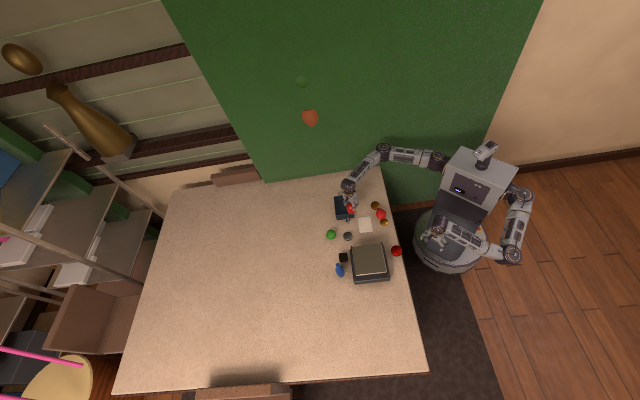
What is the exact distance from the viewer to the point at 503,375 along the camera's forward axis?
6.579 ft

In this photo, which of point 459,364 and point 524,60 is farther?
point 459,364

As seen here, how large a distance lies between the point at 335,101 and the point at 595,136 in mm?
2602

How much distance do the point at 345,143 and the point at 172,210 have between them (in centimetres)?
166.7

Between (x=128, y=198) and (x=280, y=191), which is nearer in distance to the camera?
(x=280, y=191)

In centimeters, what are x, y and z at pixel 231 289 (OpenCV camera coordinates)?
(-63.6, 64.3, 196.1)

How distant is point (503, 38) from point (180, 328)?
105.54 inches

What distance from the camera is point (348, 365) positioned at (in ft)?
5.178

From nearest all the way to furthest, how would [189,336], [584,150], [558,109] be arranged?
[189,336], [558,109], [584,150]

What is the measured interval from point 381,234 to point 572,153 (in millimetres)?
2337

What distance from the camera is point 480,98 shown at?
6.024ft

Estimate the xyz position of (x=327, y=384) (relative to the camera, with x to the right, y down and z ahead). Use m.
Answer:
(0.059, 1.457, 2.156)

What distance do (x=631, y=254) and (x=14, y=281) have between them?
16.990ft

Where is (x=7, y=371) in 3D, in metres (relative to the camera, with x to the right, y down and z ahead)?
(-2.693, 1.478, 2.353)

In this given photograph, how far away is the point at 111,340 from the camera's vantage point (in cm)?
218.0

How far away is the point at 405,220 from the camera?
2812 mm

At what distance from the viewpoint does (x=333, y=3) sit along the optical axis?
4.363 feet

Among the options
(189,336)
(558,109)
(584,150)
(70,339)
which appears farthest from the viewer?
(584,150)

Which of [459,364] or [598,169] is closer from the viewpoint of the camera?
[459,364]

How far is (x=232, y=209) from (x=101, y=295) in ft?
4.137

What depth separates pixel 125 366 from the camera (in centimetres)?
179.7

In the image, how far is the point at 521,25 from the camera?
146.5cm

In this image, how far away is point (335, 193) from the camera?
2.262 m
